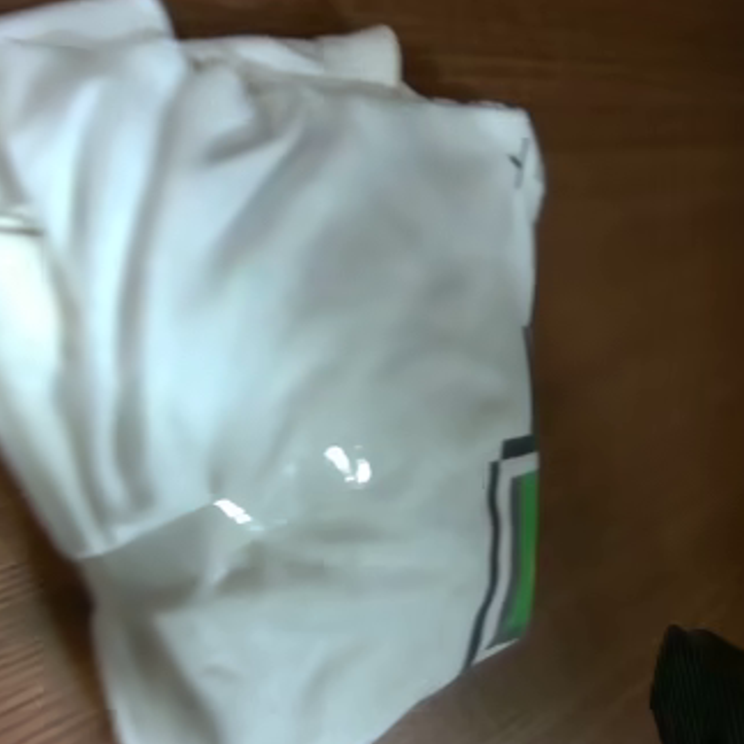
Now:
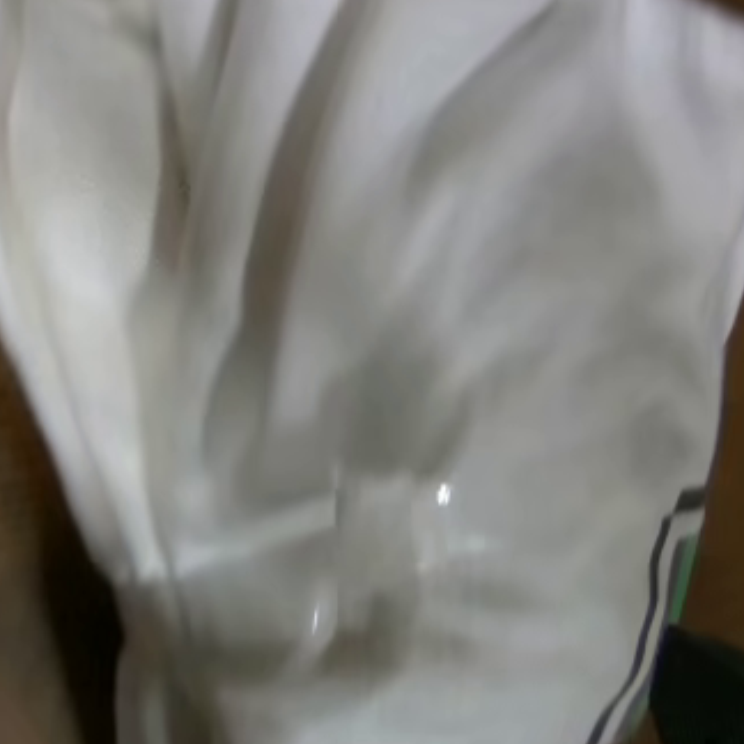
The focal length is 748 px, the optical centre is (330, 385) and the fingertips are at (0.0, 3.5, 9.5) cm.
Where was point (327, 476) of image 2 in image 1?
[198, 471]
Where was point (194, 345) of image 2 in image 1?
[91, 403]
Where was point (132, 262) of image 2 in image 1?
[47, 363]
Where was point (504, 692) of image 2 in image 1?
[371, 597]
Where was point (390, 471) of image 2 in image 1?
[244, 460]
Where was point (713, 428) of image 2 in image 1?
[525, 392]
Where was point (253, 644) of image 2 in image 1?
[171, 582]
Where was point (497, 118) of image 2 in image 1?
[271, 222]
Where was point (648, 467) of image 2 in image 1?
[463, 427]
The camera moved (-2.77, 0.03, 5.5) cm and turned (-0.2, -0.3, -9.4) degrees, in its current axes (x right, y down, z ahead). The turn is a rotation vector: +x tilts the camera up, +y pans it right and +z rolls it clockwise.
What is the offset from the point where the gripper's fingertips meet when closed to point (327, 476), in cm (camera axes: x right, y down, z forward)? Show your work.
Match in image 1: (198, 471)
Lens distortion: small
Corrected for the turn = (198, 471) rotated by (0.2, 0.3, 9.4) degrees = (190, 446)
Parallax in x = 190 - 327 = -137 px
Pixels from centre = 190 - 330 = -140 px
Depth = (focal length × move right - pixels from centre × move ahead) / parallax = (748 × (-2.77) - (-140) × 5.5) / (-137) = (-2071.96 - (-770)) / (-137) = -1301.96 / (-137) = 9.5 cm
Right of the camera = (x - centre x) × depth / focal length = (327 - 330) × 9.5 / 748 = 0.0 cm
Down from the camera = (y - centre y) × depth / focal length = (476 - 385) × 9.5 / 748 = 1.2 cm
Offset = (right, down, depth) - fingertips = (0.0, 1.2, 9.5) - (0.0, 3.5, 9.5) = (0.0, -2.3, 0.0) cm
If I closed now, would that point be between the fingertips? no
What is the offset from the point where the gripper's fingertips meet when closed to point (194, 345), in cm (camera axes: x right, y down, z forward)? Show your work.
Match in image 1: (91, 403)
Lens distortion: small
Corrected for the turn = (91, 403) rotated by (0.2, 0.3, 9.4) degrees = (96, 361)
Parallax in x = 96 - 194 = -98 px
Pixels from centre = 96 - 330 = -234 px
Depth = (focal length × move right - pixels from centre × move ahead) / parallax = (748 × (-2.77) - (-234) × 5.5) / (-98) = (-2071.96 - (-1287)) / (-98) = -784.96 / (-98) = 8.0 cm
Right of the camera = (x - centre x) × depth / focal length = (194 - 330) × 8.0 / 748 = -1.5 cm
Down from the camera = (y - centre y) × depth / focal length = (345 - 385) × 8.0 / 748 = -0.4 cm
Offset = (right, down, depth) - fingertips = (-1.5, -0.4, 8.0) - (0.0, 3.5, 9.5) = (-1.5, -3.9, -1.5) cm
If I closed now, would that point be between the fingertips? no
